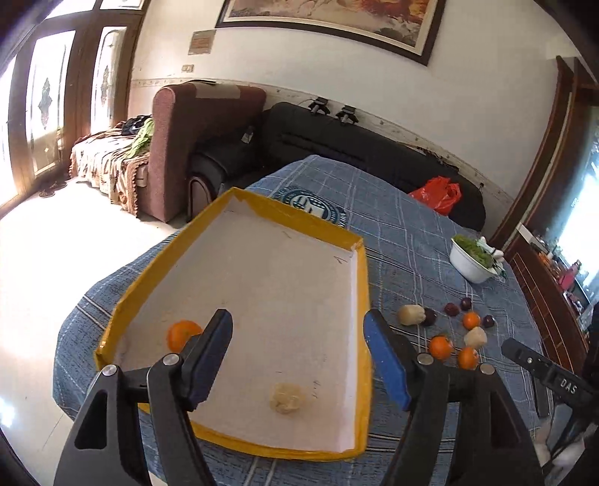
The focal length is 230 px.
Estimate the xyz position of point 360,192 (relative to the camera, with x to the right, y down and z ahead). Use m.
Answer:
(0.178, -0.170, 0.633)

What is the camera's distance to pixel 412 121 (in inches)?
54.94

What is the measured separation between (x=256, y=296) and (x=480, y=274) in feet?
1.547

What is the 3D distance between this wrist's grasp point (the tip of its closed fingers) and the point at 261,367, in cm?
10.7

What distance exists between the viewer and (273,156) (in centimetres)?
151.8

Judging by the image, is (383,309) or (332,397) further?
(383,309)

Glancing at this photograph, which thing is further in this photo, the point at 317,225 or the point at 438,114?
the point at 438,114

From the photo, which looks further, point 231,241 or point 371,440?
point 231,241

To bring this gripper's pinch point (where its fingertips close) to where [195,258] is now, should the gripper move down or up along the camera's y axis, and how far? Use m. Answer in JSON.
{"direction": "up", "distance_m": 0.027}

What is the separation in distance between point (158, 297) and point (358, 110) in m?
1.815

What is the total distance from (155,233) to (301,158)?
3.619 ft

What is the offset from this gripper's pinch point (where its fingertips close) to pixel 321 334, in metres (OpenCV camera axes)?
(0.026, 0.060, 0.119)

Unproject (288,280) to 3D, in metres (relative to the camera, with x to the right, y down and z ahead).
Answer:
(-0.013, 0.038, 0.298)

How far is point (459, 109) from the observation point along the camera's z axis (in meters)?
1.196

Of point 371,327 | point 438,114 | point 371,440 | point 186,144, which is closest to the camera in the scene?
point 371,327

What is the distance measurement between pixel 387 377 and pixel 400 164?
64.09 inches

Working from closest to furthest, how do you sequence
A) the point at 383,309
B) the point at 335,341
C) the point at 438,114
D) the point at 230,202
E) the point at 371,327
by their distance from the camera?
the point at 371,327
the point at 335,341
the point at 383,309
the point at 230,202
the point at 438,114

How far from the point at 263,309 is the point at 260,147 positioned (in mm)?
1532

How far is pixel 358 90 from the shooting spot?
1402mm

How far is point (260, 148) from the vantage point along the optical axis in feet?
4.978

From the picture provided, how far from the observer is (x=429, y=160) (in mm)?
1400

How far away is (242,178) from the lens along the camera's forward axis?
4.268ft

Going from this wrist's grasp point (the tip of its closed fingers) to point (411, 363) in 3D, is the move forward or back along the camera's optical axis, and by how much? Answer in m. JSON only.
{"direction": "back", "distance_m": 0.063}

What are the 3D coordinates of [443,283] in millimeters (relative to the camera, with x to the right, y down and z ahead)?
(300, 67, 408)

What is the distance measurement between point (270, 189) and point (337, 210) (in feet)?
0.496

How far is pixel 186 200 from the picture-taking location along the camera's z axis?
1424 millimetres

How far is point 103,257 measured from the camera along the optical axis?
102.4cm
